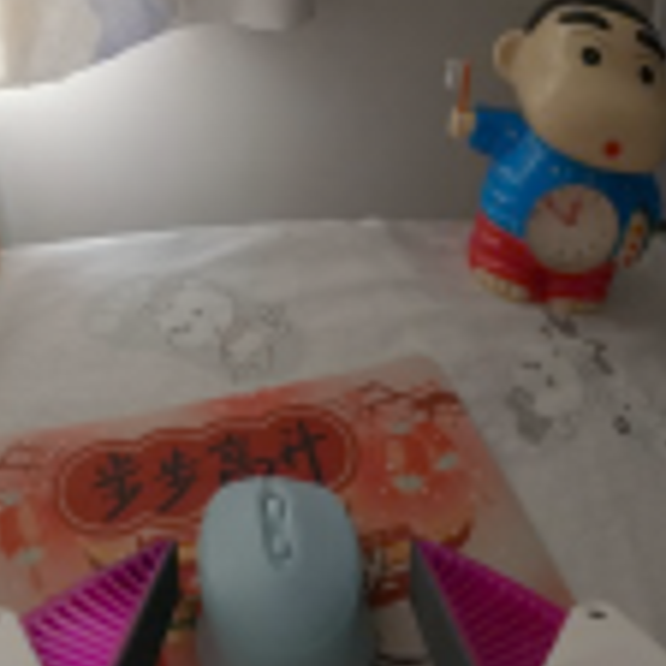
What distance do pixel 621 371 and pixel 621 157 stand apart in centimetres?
13.8

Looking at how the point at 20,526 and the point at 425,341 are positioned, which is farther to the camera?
the point at 425,341

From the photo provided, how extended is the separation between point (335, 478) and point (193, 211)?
44.6cm

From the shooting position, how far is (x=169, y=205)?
575 millimetres

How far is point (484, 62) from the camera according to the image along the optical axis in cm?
51.1

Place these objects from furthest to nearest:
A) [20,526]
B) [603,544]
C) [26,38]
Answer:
[26,38]
[603,544]
[20,526]

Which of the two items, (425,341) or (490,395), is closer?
(490,395)

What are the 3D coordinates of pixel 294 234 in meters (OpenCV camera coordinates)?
(-0.028, -0.072, 0.377)

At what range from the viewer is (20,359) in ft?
0.857

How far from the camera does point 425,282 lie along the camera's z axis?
1.143 ft

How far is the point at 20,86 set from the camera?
35.1 centimetres

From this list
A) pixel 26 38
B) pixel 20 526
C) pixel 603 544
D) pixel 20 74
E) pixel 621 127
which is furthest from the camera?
pixel 20 74

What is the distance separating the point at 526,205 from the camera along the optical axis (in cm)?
30.5

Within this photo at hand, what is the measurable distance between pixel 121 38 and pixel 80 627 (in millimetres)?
454

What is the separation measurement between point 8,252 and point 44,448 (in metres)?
0.197

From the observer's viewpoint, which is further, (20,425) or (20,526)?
(20,425)

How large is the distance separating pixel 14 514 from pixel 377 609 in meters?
0.164

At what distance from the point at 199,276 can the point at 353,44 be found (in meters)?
0.322

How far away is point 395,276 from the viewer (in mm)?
351

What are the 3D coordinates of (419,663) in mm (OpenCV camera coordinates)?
(35, 126, 170)

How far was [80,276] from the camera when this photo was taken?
323 millimetres

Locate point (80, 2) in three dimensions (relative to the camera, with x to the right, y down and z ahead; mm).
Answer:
(-195, -267, 316)

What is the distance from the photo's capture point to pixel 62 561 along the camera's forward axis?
0.181 metres
